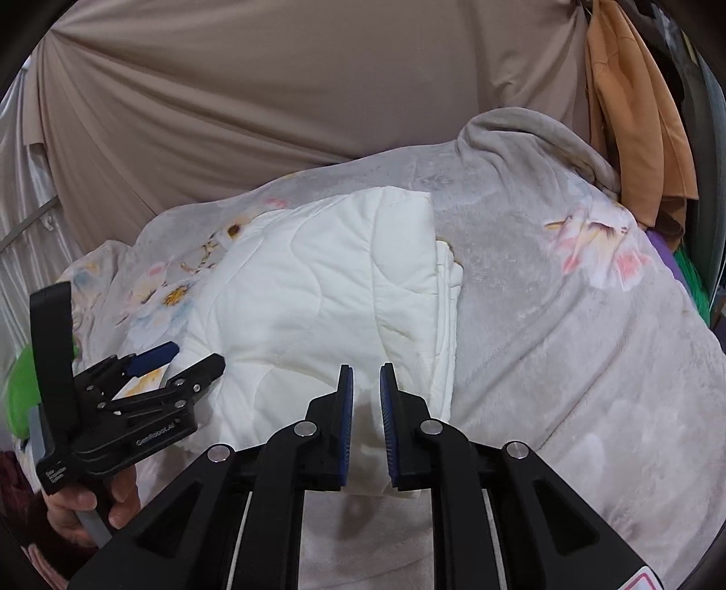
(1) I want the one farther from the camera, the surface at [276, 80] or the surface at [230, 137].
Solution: The surface at [230, 137]
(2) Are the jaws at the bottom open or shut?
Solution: Slightly open
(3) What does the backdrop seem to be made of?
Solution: It seems to be made of fabric.
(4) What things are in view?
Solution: White quilted cloth, grey floral blanket, brown drape, hanging clothes, a hand, black grippers
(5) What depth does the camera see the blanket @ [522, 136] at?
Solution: 16.8 inches
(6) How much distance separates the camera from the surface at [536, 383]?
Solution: 8.3 inches
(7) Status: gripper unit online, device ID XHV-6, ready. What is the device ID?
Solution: The device ID is XHV-6.
